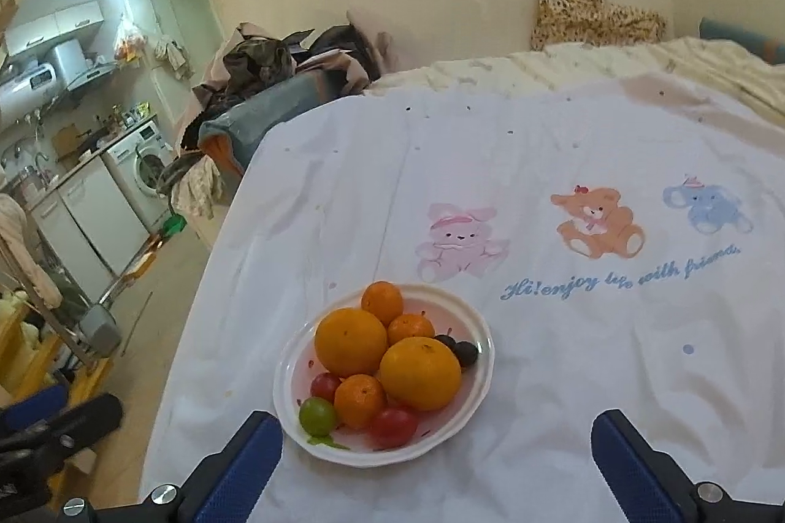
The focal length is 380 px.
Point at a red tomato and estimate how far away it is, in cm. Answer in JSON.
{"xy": [395, 425], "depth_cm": 26.6}
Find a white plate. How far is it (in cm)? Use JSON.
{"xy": [452, 317], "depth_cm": 35.4}
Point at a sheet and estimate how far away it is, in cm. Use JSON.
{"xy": [701, 273], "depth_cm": 30.9}
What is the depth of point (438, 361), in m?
0.28
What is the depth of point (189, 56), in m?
2.12
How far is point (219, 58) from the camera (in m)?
0.82
